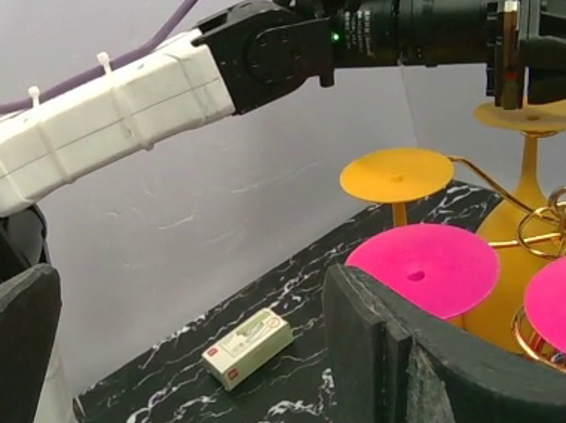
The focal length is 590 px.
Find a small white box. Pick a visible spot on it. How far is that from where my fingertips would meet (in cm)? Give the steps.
Where the fingertips would meet: at (190, 274), depth ≈ 14.9 cm
Small white box: at (259, 337), depth ≈ 76.2 cm
Forward = object depth − fingertip depth = 76.2 − 14.9 = 61.3 cm
Right of the fingertips ≈ 5.6 cm
Down from the fingertips ≈ 15.1 cm
Distance = √(forward² + right² + down²) = √(61.3² + 5.6² + 15.1²) = 63.4 cm
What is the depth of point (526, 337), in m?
0.287
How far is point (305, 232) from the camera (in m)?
0.988
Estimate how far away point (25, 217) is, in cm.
43.6
